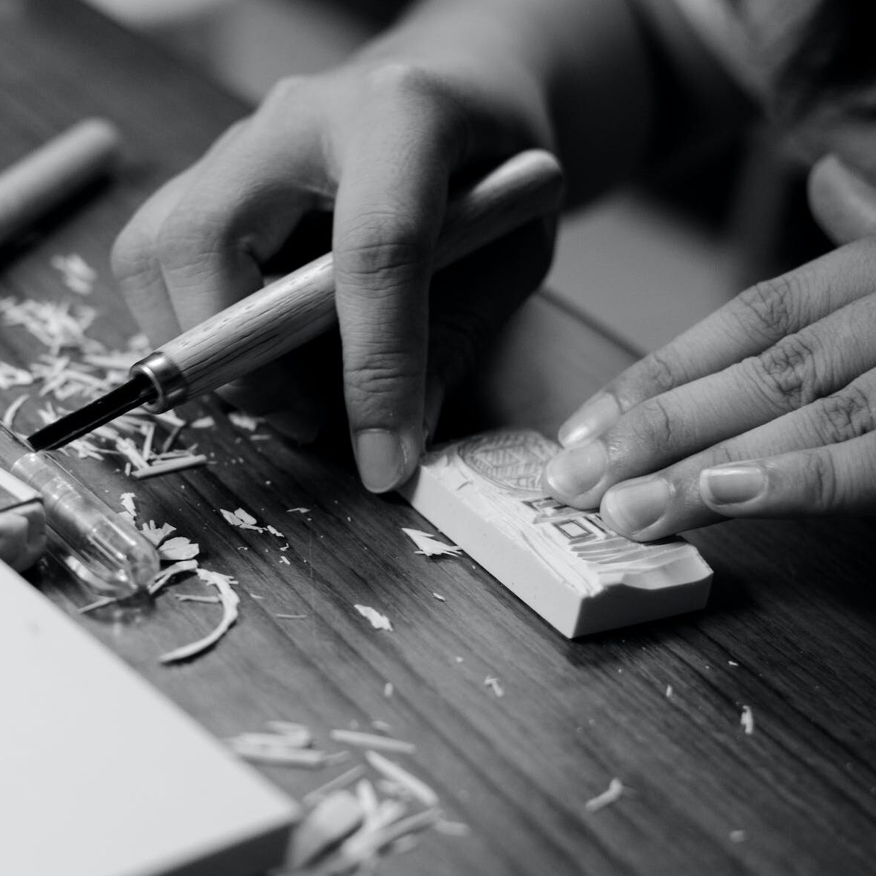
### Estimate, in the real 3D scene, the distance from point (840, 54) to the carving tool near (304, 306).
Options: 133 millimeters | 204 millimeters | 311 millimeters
204 millimeters

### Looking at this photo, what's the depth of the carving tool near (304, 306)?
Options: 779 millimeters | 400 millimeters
400 millimeters

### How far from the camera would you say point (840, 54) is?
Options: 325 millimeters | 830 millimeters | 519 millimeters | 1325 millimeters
519 millimeters

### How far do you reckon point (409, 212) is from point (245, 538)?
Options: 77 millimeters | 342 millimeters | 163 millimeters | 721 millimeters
77 millimeters

